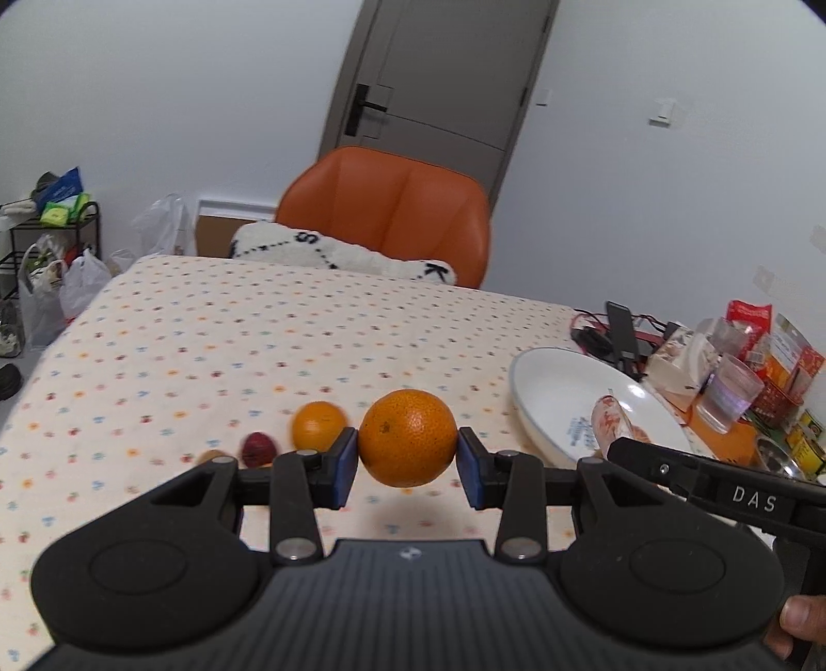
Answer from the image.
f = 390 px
For horizontal centring in the photo, must the red fruit at (259, 450) travel left or right?

right

Given a 7 centimetres finger opening, is the orange at (408, 432) narrow enough?

yes

left or right: which way does the orange at (408, 432) go to reach the red fruit at (259, 450)?

left

Would you say the orange at (408, 432) is farther from the viewer than the red fruit at (259, 450), or closer to the viewer?

closer

